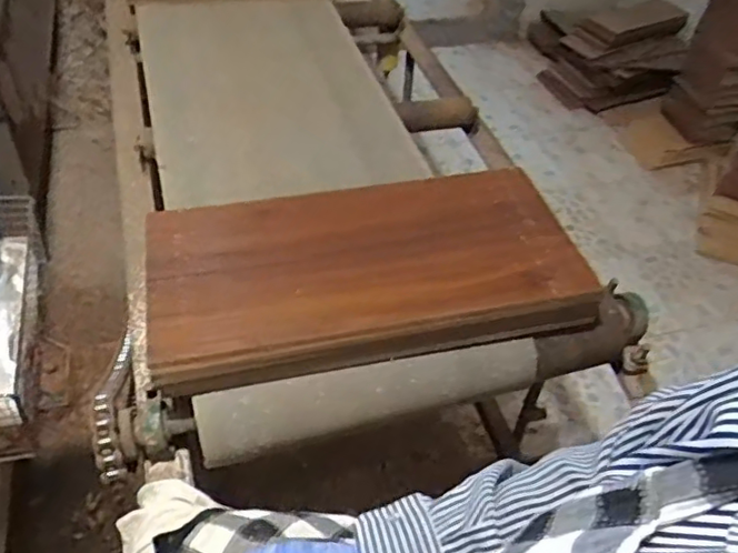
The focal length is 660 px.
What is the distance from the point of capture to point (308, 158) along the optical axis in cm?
104.6

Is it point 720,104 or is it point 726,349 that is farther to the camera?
point 720,104

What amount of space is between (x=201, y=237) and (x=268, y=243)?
7.9 cm

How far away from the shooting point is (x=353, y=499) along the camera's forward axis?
1437 millimetres

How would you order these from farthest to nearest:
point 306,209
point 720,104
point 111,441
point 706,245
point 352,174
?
1. point 720,104
2. point 706,245
3. point 352,174
4. point 306,209
5. point 111,441

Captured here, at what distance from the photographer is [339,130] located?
3.475 ft

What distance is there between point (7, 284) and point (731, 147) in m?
2.53

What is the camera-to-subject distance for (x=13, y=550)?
4.078 ft

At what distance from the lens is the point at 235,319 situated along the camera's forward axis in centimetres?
70.8

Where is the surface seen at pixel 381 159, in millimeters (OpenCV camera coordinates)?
(20, -185, 1046)

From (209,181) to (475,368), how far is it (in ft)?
1.68

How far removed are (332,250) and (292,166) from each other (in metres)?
0.29

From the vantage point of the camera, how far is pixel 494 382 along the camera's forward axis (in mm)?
792

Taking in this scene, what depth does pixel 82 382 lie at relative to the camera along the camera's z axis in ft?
5.11

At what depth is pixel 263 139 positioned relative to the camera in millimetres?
1051

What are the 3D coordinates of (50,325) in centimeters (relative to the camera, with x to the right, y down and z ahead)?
(-84.5, 13.1, 176.2)

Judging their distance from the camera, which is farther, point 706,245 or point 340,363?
point 706,245

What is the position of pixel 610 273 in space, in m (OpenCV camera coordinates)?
(0.743, -0.009, 2.040)

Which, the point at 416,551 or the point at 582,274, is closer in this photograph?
the point at 416,551

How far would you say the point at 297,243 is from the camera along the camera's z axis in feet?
2.65

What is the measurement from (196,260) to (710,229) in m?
1.86

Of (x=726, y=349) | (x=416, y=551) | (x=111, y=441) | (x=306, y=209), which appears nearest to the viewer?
(x=416, y=551)

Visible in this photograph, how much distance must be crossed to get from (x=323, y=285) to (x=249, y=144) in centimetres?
40.2
